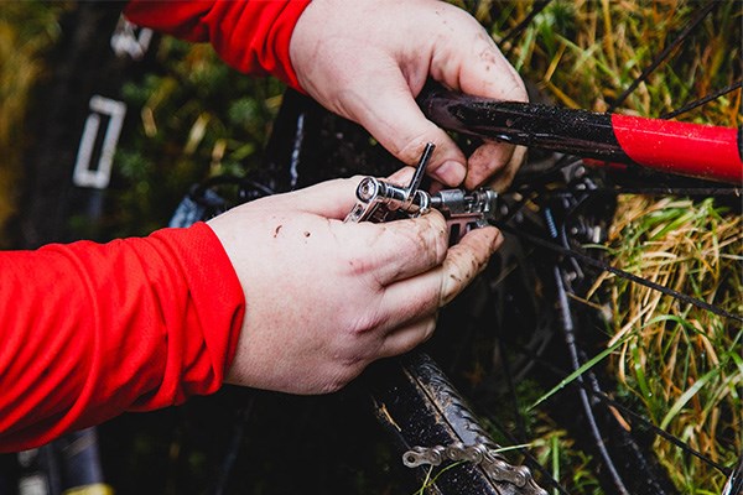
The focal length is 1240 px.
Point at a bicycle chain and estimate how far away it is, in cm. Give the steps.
Pixel: (474, 458)
Opposite edges: (408, 451), (545, 491)
Apparent size = sqrt((545 - 408)^2 + (491 - 451)^2) = 143 px
Actual size: about 7.8 cm
Depth = focal length * actual size / apparent size = 1240 * 7.8 / 143 = 67.6 cm
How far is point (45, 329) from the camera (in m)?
0.670
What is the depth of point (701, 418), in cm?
80.7
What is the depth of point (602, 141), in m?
0.674
